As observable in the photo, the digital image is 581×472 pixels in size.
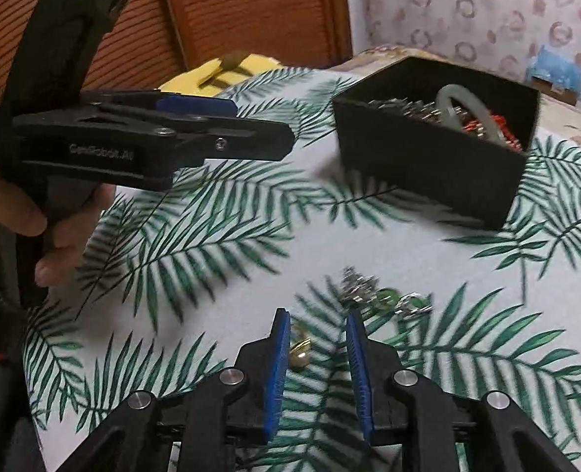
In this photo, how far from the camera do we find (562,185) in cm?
16.5

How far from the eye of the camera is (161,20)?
2.250 ft

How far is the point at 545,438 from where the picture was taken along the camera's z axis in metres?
0.04

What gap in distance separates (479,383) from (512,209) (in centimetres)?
12.1

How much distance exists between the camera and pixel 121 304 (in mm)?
181

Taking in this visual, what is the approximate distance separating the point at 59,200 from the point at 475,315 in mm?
222

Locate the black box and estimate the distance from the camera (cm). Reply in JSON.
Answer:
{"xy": [434, 168], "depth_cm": 16.5}

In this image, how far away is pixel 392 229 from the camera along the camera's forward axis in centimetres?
17.5

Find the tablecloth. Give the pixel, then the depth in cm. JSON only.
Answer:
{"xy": [518, 356], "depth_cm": 10.6}

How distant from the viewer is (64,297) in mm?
200

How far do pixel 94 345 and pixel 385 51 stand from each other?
1.50 metres

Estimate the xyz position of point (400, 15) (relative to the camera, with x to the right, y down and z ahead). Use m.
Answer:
(0.719, -1.552, 1.617)

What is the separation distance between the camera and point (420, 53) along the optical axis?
1.13 m

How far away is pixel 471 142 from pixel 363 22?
2.36 m

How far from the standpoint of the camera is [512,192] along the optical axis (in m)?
0.13

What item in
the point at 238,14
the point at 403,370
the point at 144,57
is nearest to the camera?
the point at 403,370

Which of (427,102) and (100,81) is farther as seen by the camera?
(100,81)

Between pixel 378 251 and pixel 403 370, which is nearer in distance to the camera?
pixel 403 370

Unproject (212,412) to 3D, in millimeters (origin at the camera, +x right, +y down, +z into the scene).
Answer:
(-19, 41, 61)
